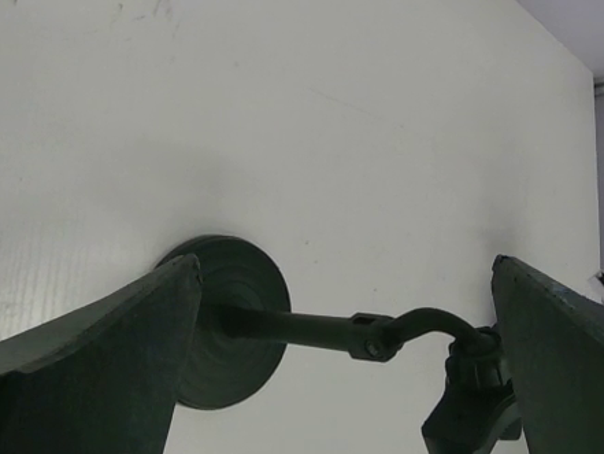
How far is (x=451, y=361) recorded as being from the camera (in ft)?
0.722

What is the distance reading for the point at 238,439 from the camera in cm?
37.7

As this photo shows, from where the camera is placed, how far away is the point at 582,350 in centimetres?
8.9

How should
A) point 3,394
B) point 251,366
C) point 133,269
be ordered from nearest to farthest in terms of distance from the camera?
point 3,394 → point 133,269 → point 251,366

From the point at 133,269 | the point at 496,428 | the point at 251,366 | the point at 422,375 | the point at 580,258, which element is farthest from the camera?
the point at 580,258

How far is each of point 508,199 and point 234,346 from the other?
443 millimetres

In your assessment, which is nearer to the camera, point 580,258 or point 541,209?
point 541,209

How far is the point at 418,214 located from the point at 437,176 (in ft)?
0.184

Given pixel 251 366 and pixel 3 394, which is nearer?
pixel 3 394

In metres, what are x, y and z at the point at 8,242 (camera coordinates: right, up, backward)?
(-0.151, -0.008, -0.291)

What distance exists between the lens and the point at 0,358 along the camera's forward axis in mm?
85

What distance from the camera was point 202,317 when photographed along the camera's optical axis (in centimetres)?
34.3

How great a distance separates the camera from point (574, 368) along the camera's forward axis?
9.3 cm

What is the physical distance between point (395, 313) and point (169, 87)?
281 millimetres

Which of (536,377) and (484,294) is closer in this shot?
(536,377)

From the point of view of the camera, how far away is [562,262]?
76.3 cm

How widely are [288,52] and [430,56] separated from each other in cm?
20.6

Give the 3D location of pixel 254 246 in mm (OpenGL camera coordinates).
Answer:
(-33, -13, -379)

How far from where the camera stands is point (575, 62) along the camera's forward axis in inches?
34.00

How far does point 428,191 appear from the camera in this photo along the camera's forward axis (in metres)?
0.544

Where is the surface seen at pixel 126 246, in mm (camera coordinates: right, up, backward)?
(-104, -11, -332)

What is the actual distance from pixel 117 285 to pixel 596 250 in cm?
81.2

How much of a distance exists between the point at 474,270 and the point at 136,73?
1.370 feet
